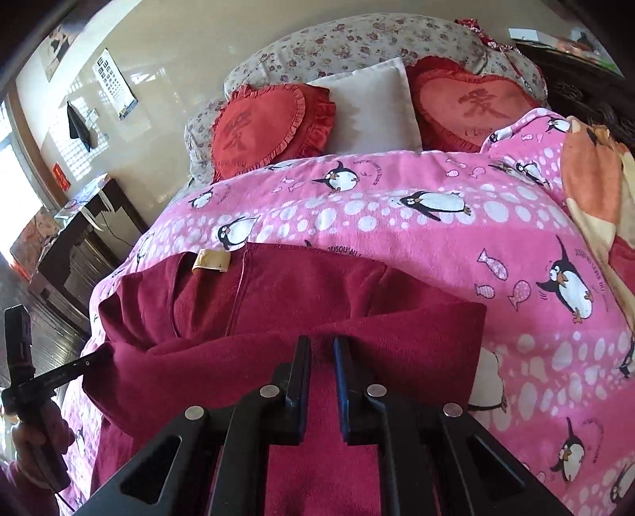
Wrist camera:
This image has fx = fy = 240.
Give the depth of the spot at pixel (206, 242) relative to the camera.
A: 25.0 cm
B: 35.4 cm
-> A
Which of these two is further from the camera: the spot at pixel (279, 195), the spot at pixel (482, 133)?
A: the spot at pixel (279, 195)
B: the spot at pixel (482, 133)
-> B
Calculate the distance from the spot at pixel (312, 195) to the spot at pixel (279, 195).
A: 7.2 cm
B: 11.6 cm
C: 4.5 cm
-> C
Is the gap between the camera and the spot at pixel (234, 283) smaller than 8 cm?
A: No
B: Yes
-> A
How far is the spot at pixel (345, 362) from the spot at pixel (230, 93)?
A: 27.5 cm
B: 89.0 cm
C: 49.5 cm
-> B
